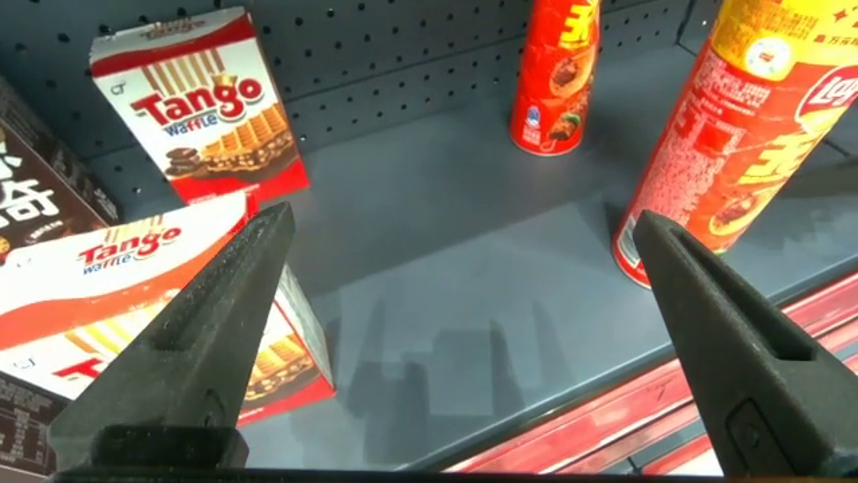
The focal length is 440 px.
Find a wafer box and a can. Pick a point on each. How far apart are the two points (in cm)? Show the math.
Wafer box: pixel (180, 69), depth ≈ 27.3 cm
Can: pixel (770, 91), depth ≈ 19.1 cm
Difference across the image ≈ 30.7 cm
Depth difference = 27.3 - 19.1 = 8.2 cm
Straight-line distance = √(difference across the image² + depth difference²) = √(30.7² + 8.2²) = 31.8 cm
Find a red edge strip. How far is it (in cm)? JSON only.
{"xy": [594, 424], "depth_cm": 27.5}
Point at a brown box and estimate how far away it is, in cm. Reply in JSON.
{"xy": [55, 203], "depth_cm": 30.6}
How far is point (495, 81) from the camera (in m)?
0.443
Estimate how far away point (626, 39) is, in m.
0.497
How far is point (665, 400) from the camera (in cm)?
29.2
